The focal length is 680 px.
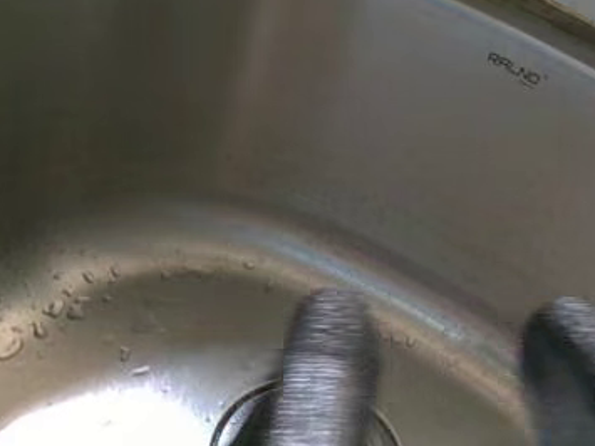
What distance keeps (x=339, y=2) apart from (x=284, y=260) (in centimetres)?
16.1

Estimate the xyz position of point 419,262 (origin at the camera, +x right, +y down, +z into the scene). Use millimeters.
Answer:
(76, 24, 415)

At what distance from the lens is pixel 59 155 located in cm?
36.5

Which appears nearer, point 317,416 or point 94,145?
point 317,416

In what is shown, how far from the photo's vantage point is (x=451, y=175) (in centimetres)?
37.6

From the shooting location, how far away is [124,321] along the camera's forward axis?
38.7 centimetres

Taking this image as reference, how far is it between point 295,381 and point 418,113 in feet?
1.016

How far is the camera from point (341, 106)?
0.380m

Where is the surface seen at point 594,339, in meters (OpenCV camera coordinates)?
(0.036, 0.014, 0.079)

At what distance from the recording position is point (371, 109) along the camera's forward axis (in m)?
0.375

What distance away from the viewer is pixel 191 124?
38.8cm

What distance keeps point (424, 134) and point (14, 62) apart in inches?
7.83

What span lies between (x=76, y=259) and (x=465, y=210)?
8.58 inches

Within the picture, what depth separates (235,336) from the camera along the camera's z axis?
0.396m

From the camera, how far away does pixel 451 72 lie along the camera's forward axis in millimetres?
349

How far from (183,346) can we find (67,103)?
13.8 centimetres

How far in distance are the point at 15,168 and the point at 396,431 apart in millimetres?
238

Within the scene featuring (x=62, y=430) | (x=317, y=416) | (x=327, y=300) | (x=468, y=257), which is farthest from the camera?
(x=468, y=257)

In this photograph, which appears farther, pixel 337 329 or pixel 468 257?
pixel 468 257

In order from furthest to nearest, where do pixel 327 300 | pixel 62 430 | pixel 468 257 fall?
pixel 468 257 → pixel 62 430 → pixel 327 300

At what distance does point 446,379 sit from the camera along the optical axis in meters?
0.403

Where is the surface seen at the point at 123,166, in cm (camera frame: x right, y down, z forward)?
(-9.4, -3.0, 39.2)

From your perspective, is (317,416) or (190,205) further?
(190,205)
